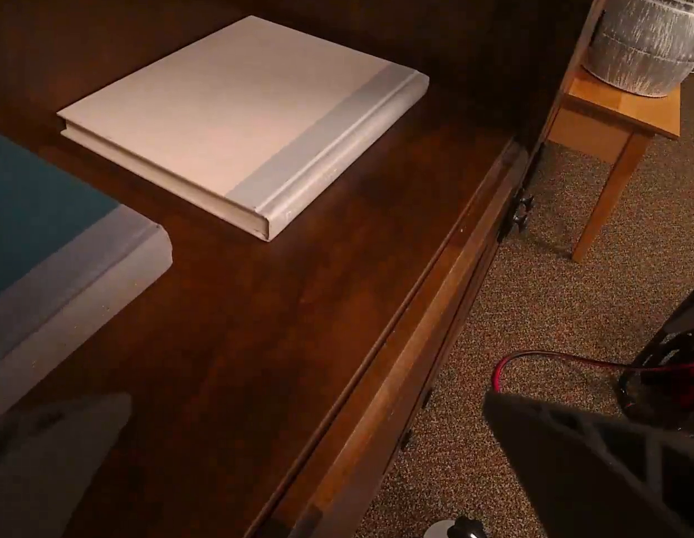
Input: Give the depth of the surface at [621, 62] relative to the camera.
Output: 1198 mm
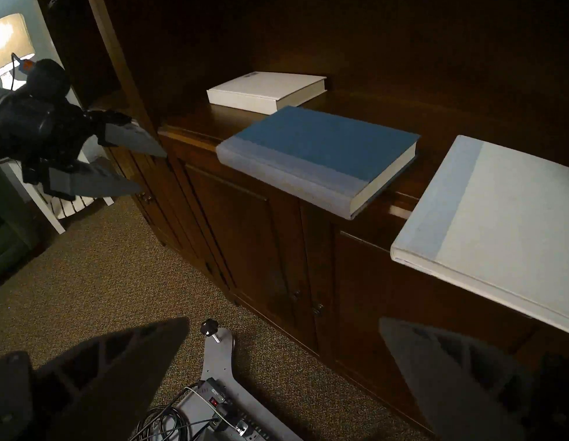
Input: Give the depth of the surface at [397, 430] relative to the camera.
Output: 724 mm
